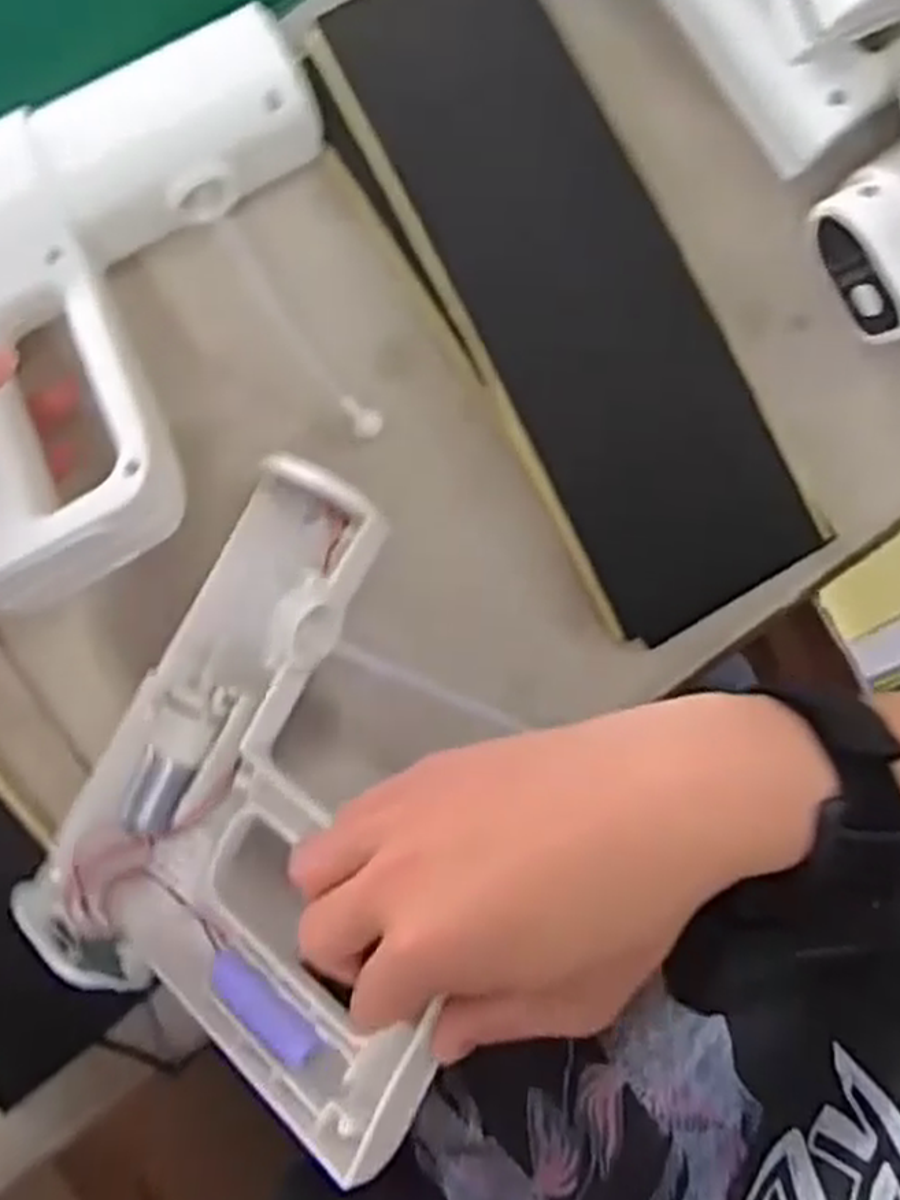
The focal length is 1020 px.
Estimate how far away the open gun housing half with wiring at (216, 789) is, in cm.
38.3
